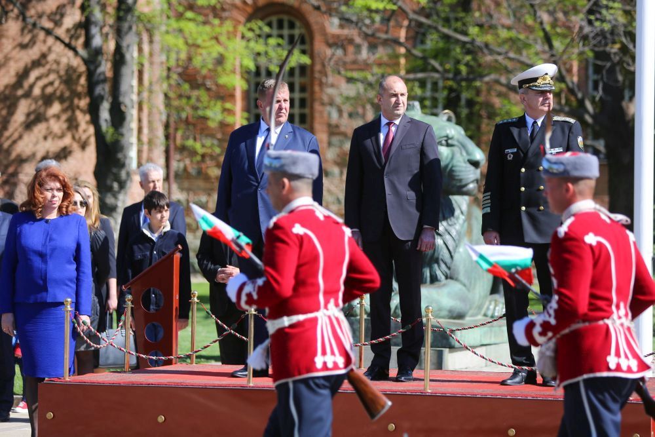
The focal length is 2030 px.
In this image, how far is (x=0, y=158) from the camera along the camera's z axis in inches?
1602

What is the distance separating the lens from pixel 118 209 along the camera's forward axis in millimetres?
32318

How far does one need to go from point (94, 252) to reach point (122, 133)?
1560cm

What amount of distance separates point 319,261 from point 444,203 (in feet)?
34.8

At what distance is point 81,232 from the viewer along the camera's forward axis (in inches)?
551

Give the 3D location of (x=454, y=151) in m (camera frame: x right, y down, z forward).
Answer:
(1.25, -0.66, 19.91)

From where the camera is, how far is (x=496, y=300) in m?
21.4

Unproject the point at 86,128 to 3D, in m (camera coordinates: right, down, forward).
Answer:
(-4.97, -1.86, 41.68)

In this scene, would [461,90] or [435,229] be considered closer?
[435,229]

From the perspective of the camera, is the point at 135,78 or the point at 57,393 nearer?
the point at 57,393

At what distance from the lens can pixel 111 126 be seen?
33.3m

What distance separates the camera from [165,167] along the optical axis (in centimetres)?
4931

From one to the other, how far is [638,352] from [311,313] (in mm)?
1447

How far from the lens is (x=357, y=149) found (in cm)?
1367

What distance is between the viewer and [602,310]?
865 cm

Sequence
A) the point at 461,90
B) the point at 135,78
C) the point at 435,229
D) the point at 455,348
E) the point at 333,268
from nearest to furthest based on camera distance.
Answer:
1. the point at 333,268
2. the point at 435,229
3. the point at 455,348
4. the point at 461,90
5. the point at 135,78

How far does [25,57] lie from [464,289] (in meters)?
22.3

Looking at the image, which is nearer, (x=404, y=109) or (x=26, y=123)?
(x=404, y=109)

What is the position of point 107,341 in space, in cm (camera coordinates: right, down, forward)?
(-160, 89, 1468)

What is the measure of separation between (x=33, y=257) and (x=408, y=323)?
2589 millimetres

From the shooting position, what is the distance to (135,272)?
16653mm

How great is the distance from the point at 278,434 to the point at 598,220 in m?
1.78

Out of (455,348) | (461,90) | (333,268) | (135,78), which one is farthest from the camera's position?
(135,78)
